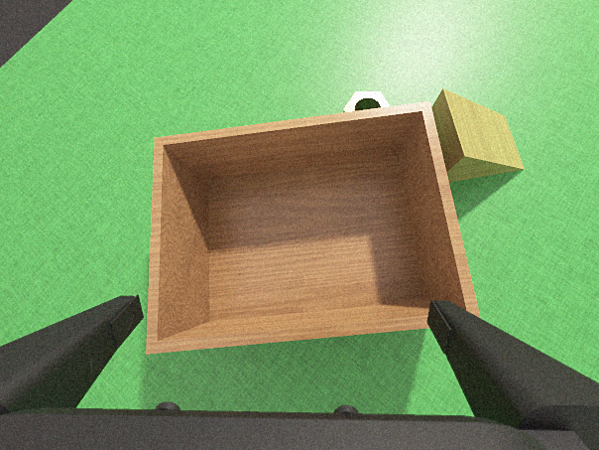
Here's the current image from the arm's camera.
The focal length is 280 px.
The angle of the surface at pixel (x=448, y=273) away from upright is 0°.
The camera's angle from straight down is 12°.
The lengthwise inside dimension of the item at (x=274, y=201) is 7.1 in.
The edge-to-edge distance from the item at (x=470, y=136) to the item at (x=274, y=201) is 0.8 in.
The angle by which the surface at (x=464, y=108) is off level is 38°.
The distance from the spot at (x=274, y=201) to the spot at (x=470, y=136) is 6.6 in.
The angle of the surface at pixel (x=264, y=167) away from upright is 1°.
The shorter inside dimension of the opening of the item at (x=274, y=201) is 5.0 in.
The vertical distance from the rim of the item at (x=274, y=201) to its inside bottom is 2.9 in.
